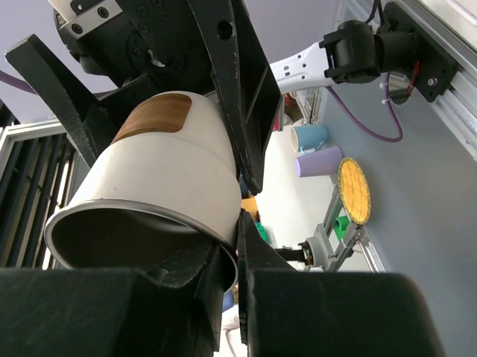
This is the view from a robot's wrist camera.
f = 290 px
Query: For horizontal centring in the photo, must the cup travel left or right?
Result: left
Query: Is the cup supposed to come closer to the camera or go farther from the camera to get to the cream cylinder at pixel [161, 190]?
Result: closer
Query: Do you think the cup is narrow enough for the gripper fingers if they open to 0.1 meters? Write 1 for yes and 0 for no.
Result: 1
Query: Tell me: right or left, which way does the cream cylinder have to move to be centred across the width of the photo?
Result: right
